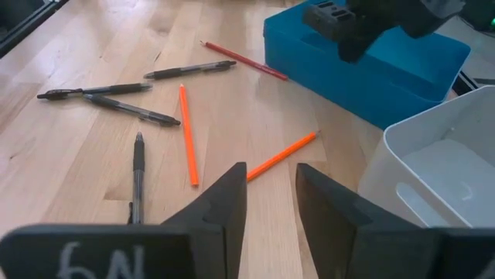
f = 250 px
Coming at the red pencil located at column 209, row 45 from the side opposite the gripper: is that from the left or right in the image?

left

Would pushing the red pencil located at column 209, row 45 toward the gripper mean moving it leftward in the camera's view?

no

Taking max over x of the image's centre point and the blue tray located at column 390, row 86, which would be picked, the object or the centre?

the object

